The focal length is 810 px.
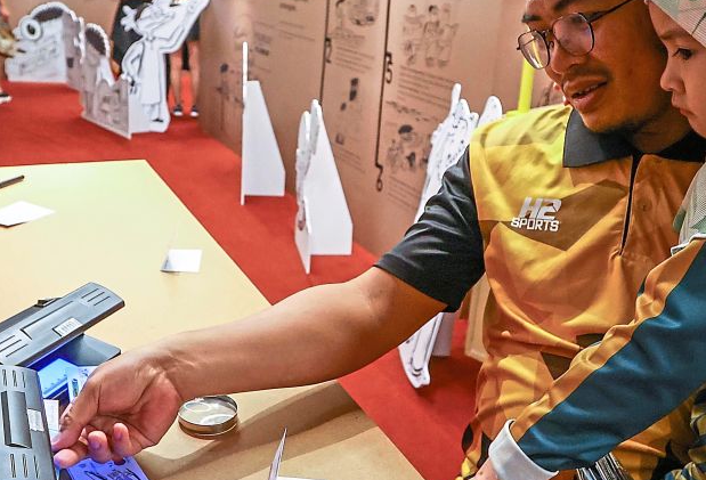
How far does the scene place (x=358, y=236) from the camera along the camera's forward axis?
186 inches

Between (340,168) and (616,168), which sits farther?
(340,168)

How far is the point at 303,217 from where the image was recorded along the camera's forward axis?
4143 millimetres

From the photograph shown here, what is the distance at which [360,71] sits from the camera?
456 cm

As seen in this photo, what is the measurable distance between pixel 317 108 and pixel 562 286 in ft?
9.40

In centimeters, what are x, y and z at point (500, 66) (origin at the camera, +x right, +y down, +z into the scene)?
(60, -70, 339)

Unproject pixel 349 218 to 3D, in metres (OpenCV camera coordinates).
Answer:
(-0.02, -0.11, 4.31)

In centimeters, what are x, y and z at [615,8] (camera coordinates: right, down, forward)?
(37, -32, 118)

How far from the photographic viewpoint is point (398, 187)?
13.8 ft

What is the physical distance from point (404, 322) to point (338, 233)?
2.84 meters

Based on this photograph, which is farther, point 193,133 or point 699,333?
point 193,133

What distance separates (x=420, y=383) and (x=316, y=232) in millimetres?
1289

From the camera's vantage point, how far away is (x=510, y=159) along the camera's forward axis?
4.53 ft

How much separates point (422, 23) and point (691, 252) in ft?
10.2

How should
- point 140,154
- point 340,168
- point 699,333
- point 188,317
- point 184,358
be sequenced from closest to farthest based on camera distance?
point 699,333, point 184,358, point 188,317, point 340,168, point 140,154

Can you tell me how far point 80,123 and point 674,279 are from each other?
7066 mm

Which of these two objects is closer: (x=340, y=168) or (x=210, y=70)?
(x=340, y=168)

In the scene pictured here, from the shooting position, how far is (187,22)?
6.59 metres

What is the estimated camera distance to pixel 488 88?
347 centimetres

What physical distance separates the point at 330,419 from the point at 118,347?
40cm

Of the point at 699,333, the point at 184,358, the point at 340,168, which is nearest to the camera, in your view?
the point at 699,333

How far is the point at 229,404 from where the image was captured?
1.27 meters

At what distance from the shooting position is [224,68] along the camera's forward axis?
22.3ft
